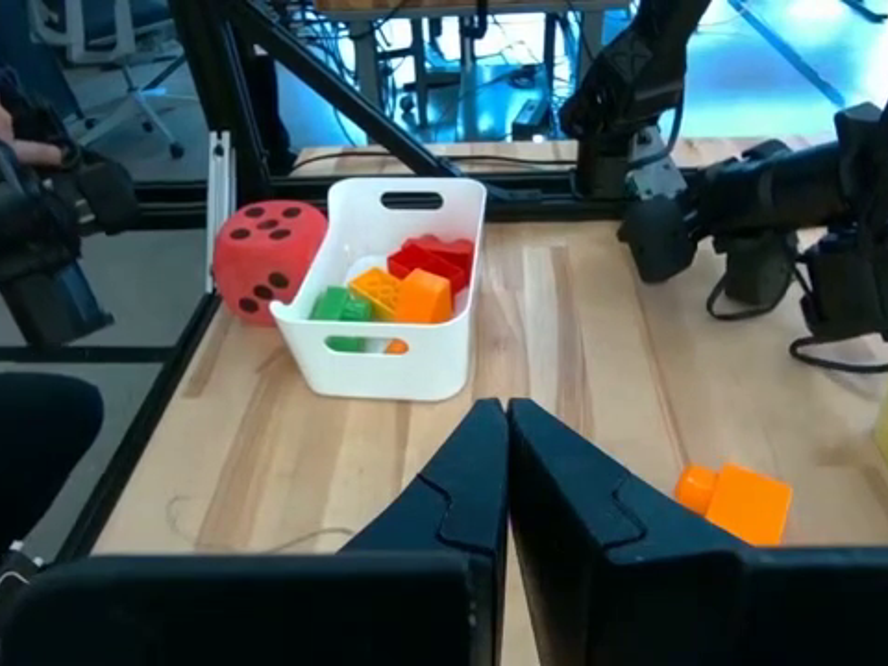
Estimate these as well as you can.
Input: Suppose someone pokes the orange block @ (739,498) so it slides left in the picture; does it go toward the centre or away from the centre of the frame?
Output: toward the centre
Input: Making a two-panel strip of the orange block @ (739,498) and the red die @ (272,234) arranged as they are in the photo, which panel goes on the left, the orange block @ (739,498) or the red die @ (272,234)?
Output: the red die
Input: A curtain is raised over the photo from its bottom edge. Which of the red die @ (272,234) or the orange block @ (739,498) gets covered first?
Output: the orange block
